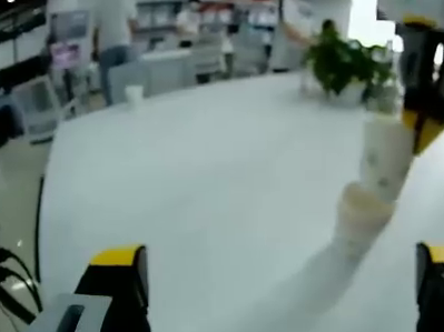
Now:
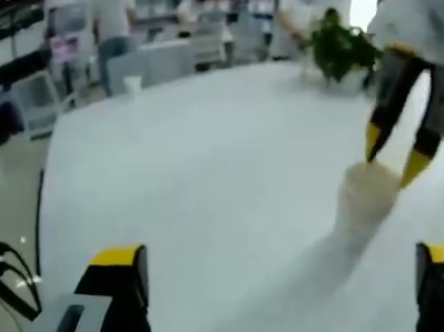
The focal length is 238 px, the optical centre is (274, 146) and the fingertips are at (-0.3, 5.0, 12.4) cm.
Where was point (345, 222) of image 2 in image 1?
[344, 235]
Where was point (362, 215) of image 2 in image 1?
[361, 228]
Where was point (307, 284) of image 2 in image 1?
[307, 292]
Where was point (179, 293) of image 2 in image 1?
[180, 298]
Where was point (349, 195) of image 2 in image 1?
[348, 209]
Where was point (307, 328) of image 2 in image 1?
out of view
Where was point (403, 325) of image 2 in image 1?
[403, 329]
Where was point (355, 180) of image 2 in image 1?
[354, 193]
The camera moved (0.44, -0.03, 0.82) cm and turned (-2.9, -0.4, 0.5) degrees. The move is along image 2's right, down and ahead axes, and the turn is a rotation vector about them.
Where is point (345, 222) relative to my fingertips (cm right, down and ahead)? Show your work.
Same point in image 1: (344, 235)
Lens distortion: too large to triangulate
Estimated depth ≈ 29.0 cm
Right of the camera ≈ 9.2 cm
Down from the camera ≈ 10.0 cm
From the fingertips = (right, down, depth) - fingertips = (9.2, 10.0, 29.0) - (-0.3, 5.0, 12.4) = (9.5, 5.0, 16.6) cm
Between the fingers? no
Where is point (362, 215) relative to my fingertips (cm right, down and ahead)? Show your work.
Same point in image 1: (361, 228)
Lens distortion: too large to triangulate
Estimated depth ≈ 25.8 cm
Right of the camera ≈ 10.3 cm
Down from the camera ≈ 8.2 cm
From the fingertips = (right, down, depth) - fingertips = (10.3, 8.2, 25.8) - (-0.3, 5.0, 12.4) = (10.6, 3.2, 13.4) cm
Between the fingers? no
